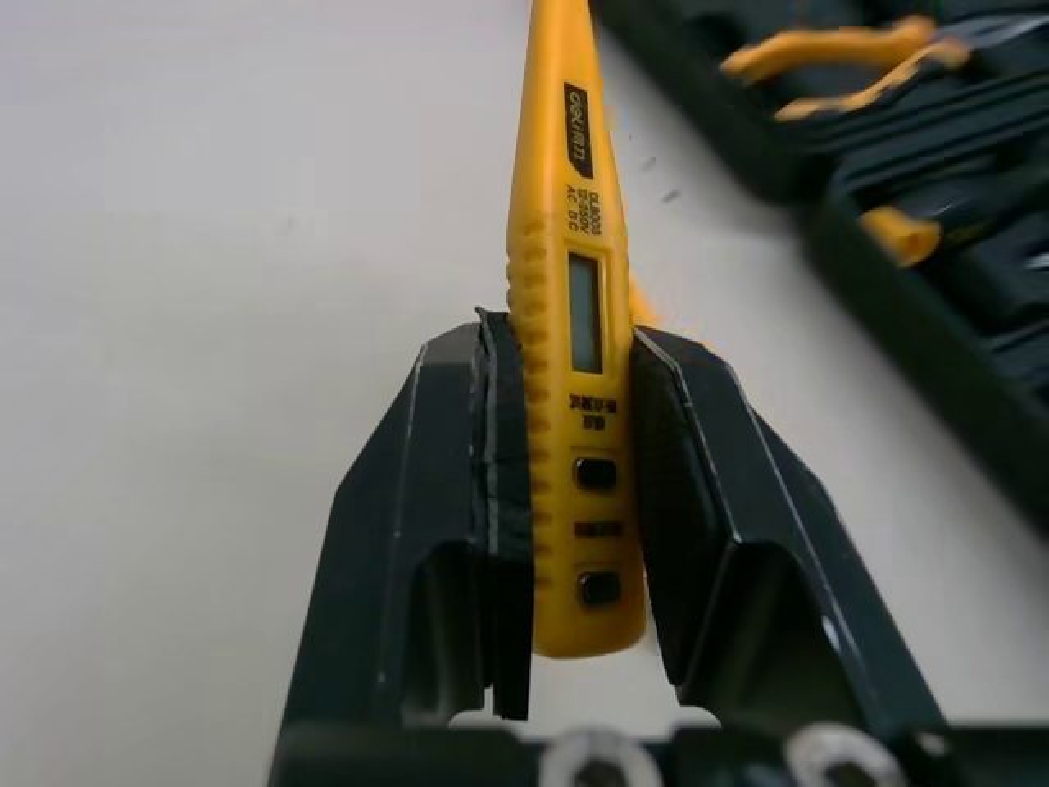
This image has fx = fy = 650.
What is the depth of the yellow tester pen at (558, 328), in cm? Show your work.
Actual span ~ 1.7 cm
Edge pixels: (513, 332), (634, 323)
Span in the image = sqrt((634 - 513)**2 + (332 - 323)**2) = 121 px
Distance = focal length * actual span / span in the image = 650 * 1.7 / 121 = 9.1 cm
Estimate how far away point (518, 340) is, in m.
0.09
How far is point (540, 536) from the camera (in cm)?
7.5
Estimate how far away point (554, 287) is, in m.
0.09
